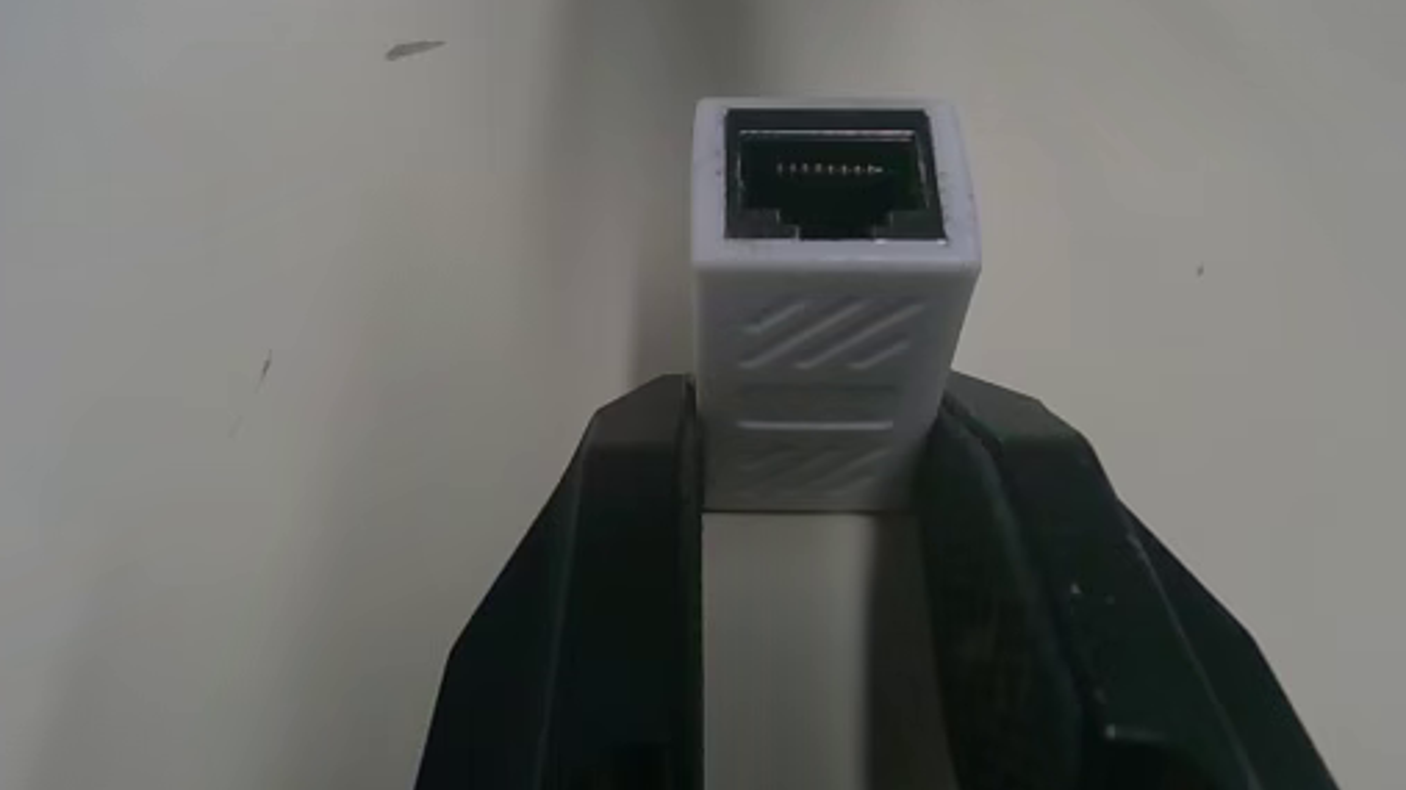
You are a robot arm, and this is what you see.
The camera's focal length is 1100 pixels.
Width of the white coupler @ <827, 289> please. 1.9 centimetres wide.
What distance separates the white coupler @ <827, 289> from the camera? It's 7.7 centimetres away.
